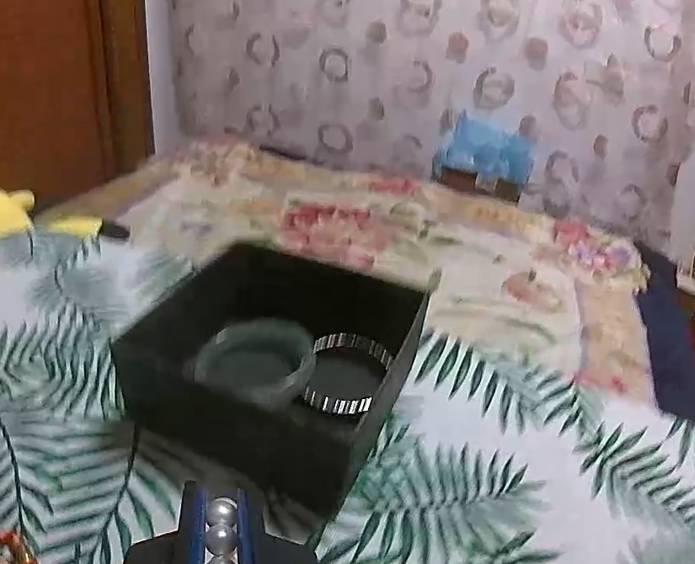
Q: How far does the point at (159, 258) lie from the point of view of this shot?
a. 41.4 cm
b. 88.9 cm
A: a. 41.4 cm
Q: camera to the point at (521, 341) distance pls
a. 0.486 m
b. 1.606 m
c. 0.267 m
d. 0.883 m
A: d. 0.883 m
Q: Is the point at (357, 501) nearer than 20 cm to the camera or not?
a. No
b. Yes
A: a. No
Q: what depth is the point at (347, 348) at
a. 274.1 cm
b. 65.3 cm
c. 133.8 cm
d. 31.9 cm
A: d. 31.9 cm
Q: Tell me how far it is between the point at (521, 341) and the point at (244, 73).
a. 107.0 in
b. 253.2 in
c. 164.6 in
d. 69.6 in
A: d. 69.6 in
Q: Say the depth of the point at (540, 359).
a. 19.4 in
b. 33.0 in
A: b. 33.0 in
